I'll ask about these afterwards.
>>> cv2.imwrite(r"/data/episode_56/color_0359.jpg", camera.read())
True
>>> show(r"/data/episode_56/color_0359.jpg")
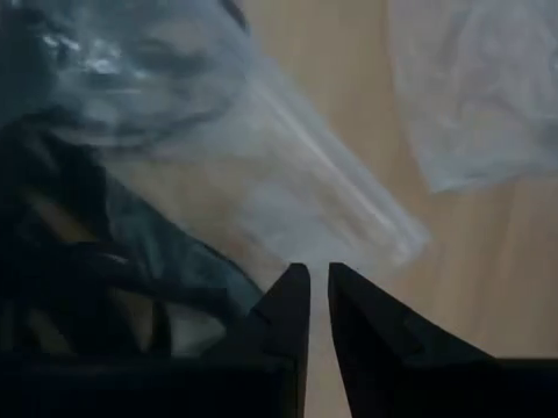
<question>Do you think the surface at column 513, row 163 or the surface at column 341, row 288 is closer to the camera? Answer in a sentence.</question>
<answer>Of the surface at column 341, row 288 and the surface at column 513, row 163, the one nearer the lens is the surface at column 341, row 288.</answer>
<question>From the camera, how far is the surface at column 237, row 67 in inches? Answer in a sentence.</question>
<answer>The depth of the surface at column 237, row 67 is 5.4 inches.</answer>
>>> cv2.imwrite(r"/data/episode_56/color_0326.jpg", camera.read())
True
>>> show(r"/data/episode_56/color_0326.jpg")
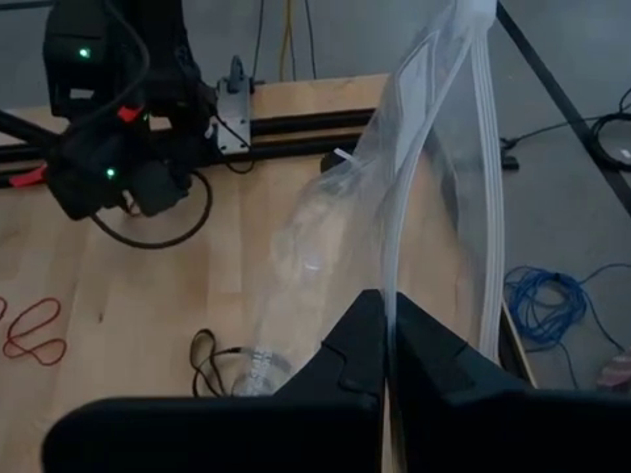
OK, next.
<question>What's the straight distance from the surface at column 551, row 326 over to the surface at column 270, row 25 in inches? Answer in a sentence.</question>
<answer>The actual distance between the surface at column 551, row 326 and the surface at column 270, row 25 is close to 78.0 inches.</answer>
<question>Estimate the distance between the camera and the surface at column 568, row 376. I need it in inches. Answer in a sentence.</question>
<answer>The surface at column 568, row 376 is at a depth of 45.9 inches.</answer>
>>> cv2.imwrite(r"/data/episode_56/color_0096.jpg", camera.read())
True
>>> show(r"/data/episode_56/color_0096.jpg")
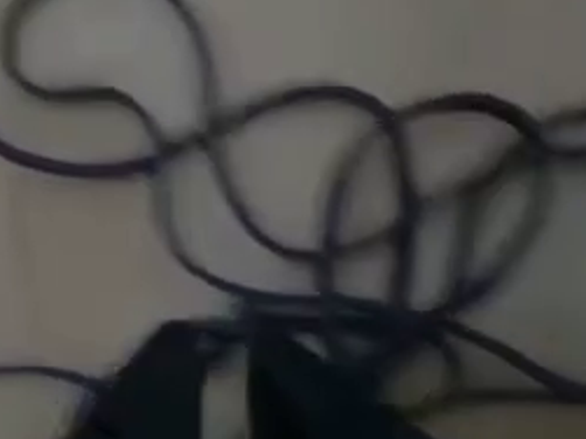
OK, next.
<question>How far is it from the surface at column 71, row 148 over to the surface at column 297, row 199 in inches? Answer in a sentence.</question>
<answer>The real-world distance between the surface at column 71, row 148 and the surface at column 297, row 199 is approximately 1.9 inches.</answer>
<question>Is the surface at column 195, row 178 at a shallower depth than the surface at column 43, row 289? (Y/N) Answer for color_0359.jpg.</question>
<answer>N.</answer>
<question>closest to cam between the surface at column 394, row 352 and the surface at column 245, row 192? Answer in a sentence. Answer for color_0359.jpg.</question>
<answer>Out of the surface at column 394, row 352 and the surface at column 245, row 192, closest to the camera is the surface at column 394, row 352.</answer>
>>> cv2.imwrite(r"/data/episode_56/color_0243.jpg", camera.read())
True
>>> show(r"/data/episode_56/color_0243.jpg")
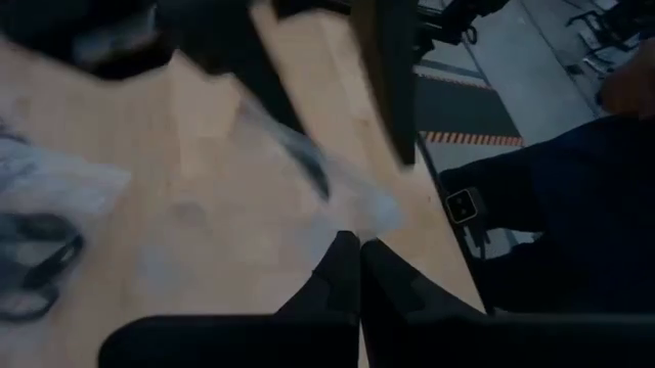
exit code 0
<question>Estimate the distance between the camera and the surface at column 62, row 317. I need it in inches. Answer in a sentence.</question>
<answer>The surface at column 62, row 317 is at a depth of 10.1 inches.</answer>
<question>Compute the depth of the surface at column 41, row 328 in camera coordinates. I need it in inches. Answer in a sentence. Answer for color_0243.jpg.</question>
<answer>Measured from the camera, the surface at column 41, row 328 is 9.8 inches away.</answer>
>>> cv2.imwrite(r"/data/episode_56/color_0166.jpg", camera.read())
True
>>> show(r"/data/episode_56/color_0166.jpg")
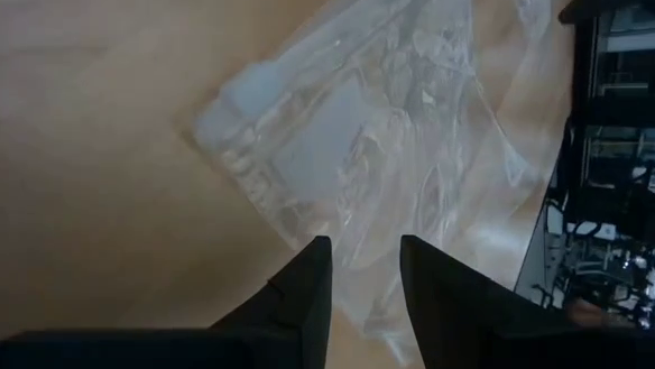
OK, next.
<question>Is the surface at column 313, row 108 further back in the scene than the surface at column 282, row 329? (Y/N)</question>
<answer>Y.</answer>
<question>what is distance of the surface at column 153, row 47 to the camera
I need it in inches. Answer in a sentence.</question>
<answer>The surface at column 153, row 47 lies at roughly 3.0 inches from the camera.</answer>
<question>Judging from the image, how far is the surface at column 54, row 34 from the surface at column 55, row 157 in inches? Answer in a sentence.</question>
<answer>The distance of the surface at column 54, row 34 from the surface at column 55, row 157 is about 0.8 inches.</answer>
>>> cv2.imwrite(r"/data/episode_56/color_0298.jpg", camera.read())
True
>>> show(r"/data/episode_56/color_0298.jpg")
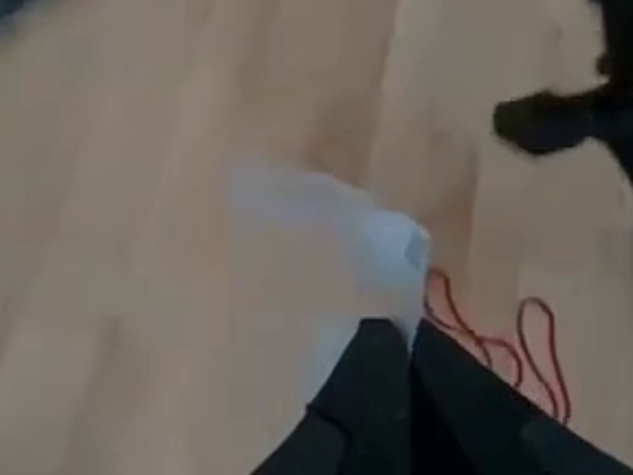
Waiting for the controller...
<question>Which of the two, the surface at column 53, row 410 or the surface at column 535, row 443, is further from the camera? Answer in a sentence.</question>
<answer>When the surface at column 53, row 410 and the surface at column 535, row 443 are compared by camera distance, the farther is the surface at column 53, row 410.</answer>
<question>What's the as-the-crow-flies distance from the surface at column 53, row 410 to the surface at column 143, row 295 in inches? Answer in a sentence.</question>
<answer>The distance of the surface at column 53, row 410 from the surface at column 143, row 295 is about 2.9 inches.</answer>
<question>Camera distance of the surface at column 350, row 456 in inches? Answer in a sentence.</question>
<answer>From where the picture was taken, the surface at column 350, row 456 is about 2.6 inches away.</answer>
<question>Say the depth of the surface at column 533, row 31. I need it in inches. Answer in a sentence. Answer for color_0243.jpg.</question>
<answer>The distance from the camera to the surface at column 533, row 31 is 140.2 inches.</answer>
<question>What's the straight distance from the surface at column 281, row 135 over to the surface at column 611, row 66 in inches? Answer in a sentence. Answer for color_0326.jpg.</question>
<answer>The distance from the surface at column 281, row 135 to the surface at column 611, row 66 is 80.4 inches.</answer>
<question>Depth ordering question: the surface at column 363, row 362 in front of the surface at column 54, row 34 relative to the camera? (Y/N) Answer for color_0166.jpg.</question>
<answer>N.</answer>
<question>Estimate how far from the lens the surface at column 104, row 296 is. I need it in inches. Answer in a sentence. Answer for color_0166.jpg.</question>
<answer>From where the picture was taken, the surface at column 104, row 296 is about 3.0 inches away.</answer>
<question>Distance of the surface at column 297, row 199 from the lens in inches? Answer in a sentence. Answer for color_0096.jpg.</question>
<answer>The estimated depth of the surface at column 297, row 199 from the camera is 5.5 inches.</answer>
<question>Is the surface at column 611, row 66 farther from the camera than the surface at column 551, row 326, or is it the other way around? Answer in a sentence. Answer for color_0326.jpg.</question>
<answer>From the camera's viewpoint, the farther of the surface at column 611, row 66 and the surface at column 551, row 326 is the surface at column 611, row 66.</answer>
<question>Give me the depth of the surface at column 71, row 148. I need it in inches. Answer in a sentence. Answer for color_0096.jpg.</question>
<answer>Measured from the camera, the surface at column 71, row 148 is 5.9 inches away.</answer>
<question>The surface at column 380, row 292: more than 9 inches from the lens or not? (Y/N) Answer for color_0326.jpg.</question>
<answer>N.</answer>
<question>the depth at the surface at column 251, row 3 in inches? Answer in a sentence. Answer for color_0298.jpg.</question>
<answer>The surface at column 251, row 3 has a depth from the camera of 18.9 inches.</answer>
